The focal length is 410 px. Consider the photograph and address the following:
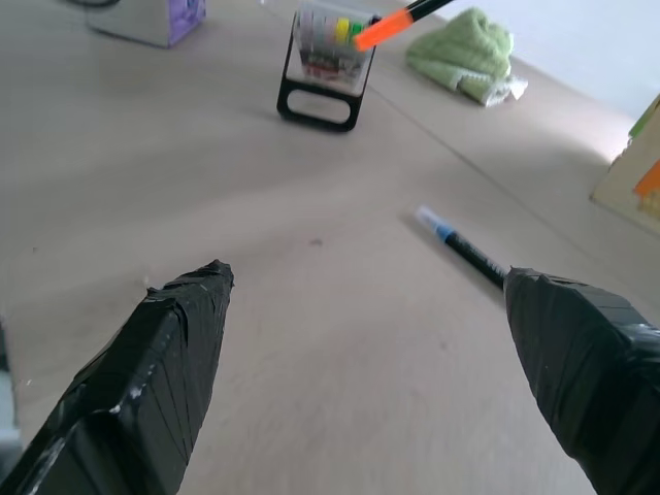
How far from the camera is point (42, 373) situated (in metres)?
0.179

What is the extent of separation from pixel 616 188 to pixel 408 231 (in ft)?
0.737

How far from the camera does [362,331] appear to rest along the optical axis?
22.5 cm

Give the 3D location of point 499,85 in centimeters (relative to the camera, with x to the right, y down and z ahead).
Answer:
(21.2, -19.8, 49.4)

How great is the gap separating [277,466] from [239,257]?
121 mm

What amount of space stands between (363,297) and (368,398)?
0.209 ft

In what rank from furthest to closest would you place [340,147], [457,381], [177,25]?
1. [177,25]
2. [340,147]
3. [457,381]

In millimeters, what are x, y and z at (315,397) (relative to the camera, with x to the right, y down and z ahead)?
(-5, 71, 192)

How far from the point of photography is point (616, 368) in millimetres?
62

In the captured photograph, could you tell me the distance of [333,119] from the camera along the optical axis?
1.278 feet

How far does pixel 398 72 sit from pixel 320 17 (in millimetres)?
227

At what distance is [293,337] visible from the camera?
0.213 m

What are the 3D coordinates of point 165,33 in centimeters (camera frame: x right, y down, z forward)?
(-16.9, -22.7, 42.8)

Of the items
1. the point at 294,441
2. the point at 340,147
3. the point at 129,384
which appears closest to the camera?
the point at 129,384

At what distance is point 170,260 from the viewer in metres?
0.234

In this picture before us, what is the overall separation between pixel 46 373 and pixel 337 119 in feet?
1.012

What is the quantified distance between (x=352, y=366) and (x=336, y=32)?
10.71 inches

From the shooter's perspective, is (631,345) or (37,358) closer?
(631,345)

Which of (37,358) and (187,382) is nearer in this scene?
(187,382)

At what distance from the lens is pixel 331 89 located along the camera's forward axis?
369mm

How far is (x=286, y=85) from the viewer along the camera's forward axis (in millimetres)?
369

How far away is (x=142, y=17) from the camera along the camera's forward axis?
1.373ft

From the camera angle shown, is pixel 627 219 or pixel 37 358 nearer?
pixel 37 358
